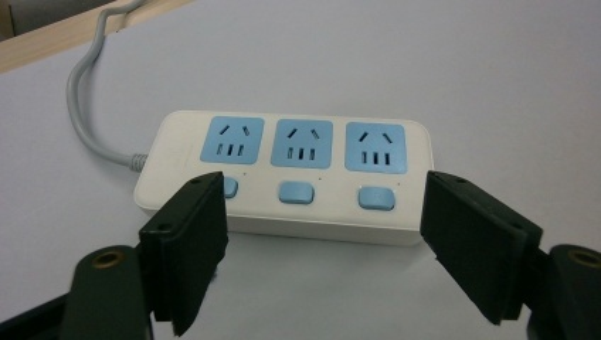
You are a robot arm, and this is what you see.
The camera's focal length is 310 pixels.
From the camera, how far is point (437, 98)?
237 mm

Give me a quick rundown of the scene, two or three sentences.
A white power strip with three blue socket panels and three blue switches lies on a pale surface, with a grey cable running off its left end. Dark gripper fingers come in from both sides at the bottom. There's a bit of light wood visible in the top left corner.

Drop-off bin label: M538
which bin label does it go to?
M538

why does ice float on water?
Ice is less dense than liquid water because its molecules spread out as it freezes.

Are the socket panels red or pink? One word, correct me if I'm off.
Blue

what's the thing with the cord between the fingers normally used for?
plugging in several devices

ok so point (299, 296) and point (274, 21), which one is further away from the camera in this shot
Point (274, 21)

